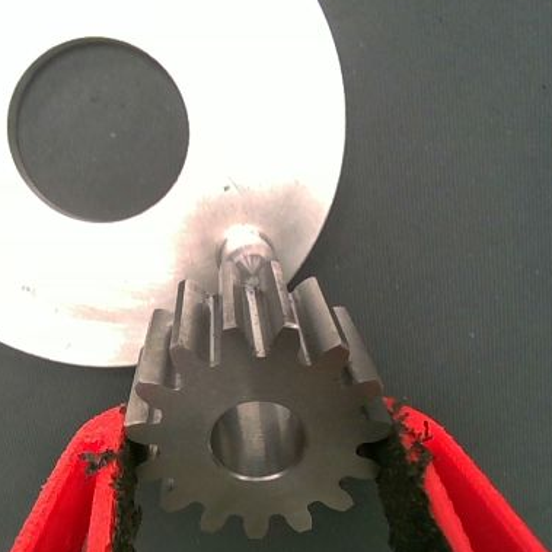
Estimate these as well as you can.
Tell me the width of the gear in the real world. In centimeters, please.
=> around 3.8 cm
